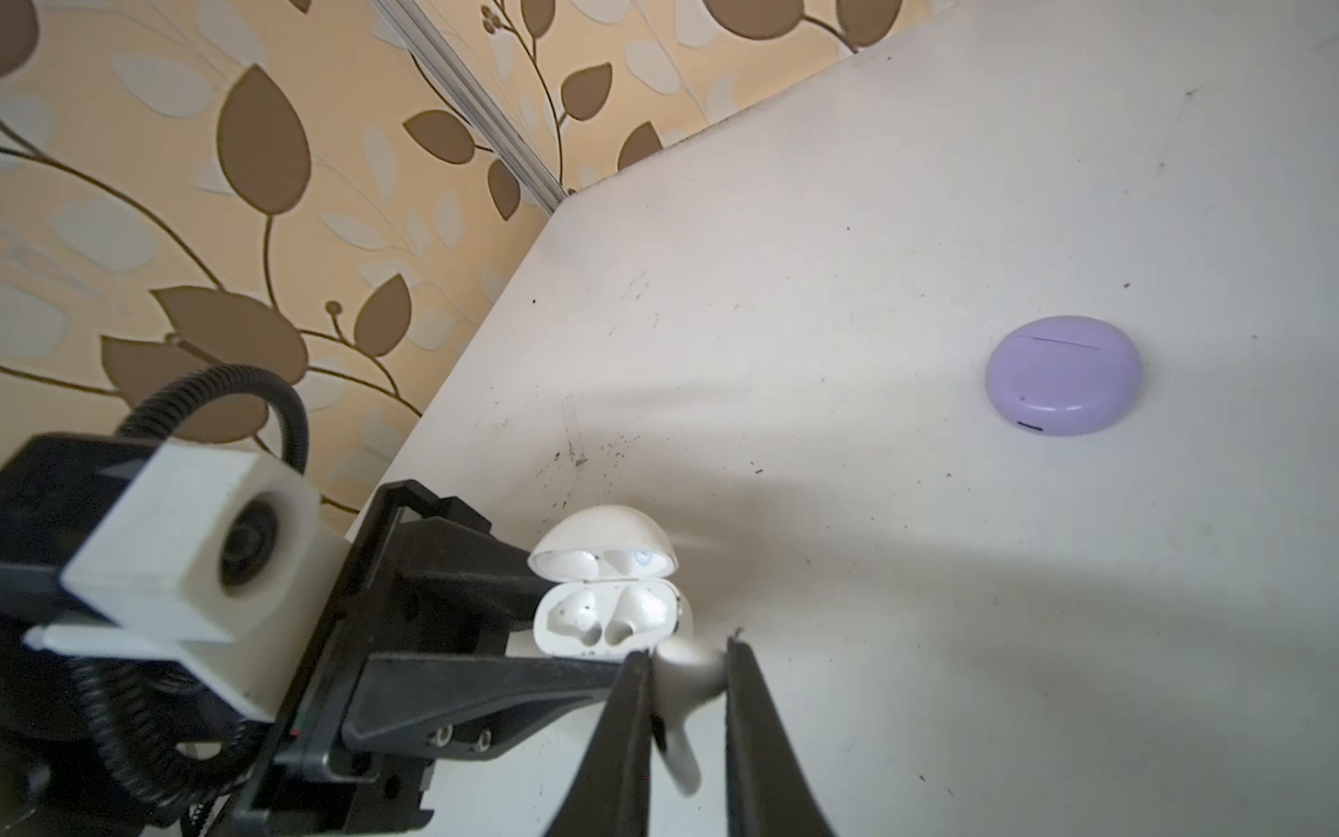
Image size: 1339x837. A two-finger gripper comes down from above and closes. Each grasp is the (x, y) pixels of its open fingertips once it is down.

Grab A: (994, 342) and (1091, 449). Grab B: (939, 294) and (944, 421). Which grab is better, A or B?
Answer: A

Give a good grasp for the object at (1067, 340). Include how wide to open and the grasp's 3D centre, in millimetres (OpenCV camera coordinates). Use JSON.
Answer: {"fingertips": [[962, 389], [1183, 376]], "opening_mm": 71, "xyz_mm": [158, -10, 194]}

